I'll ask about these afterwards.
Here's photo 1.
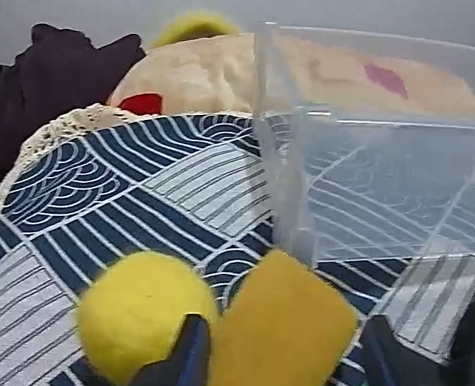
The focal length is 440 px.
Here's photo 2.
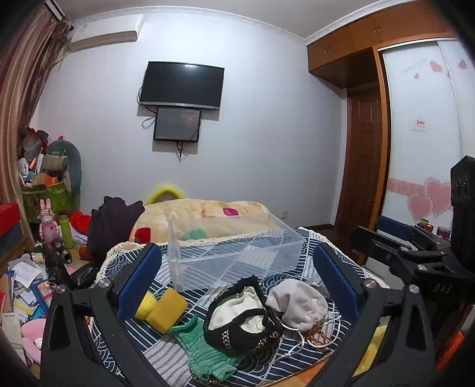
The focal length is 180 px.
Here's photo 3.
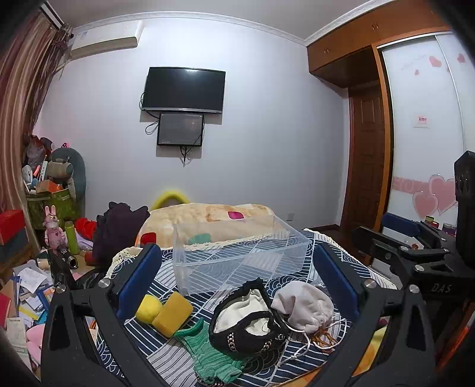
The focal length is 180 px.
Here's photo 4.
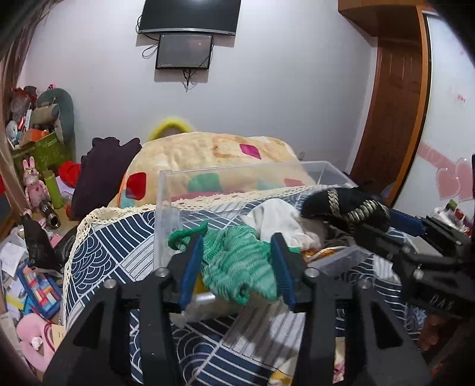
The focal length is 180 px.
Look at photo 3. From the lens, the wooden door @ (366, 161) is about 186cm away.
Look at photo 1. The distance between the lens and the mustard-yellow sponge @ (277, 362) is 11cm.
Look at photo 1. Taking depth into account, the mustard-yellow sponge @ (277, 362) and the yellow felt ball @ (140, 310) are 4cm apart.
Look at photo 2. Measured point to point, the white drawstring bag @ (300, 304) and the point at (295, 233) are 18cm apart.
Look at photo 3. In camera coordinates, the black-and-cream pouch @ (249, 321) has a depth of 18cm.
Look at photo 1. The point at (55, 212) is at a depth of 22cm.
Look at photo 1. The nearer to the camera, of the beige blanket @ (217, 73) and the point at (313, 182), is the point at (313, 182).
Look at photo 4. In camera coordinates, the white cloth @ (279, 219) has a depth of 19cm.
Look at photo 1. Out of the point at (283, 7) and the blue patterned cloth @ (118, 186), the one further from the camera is the point at (283, 7).
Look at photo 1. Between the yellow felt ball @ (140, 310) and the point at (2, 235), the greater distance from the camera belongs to the point at (2, 235).
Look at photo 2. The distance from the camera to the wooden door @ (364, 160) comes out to 186cm.
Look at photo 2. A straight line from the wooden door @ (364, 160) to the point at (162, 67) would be 245cm long.
